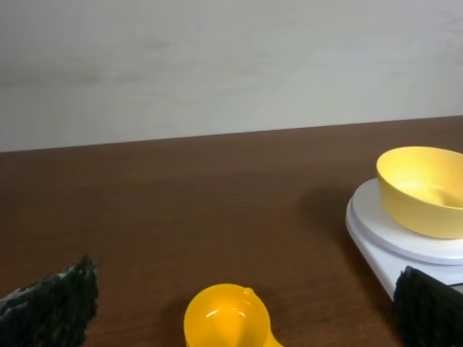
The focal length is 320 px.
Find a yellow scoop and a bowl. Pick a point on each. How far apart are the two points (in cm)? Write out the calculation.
Yellow scoop: pixel (227, 321), depth ≈ 25.9 cm
Bowl: pixel (445, 191), depth ≈ 36.2 cm
Offset in the image plane ≈ 25.9 cm
Depth offset = 36.2 - 25.9 = 10.3 cm
Distance = √(offset in the image plane² + depth offset²) = √(25.9² + 10.3²) = 27.9 cm
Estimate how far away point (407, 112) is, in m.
0.675
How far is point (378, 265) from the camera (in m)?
0.302
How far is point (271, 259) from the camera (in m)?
0.341
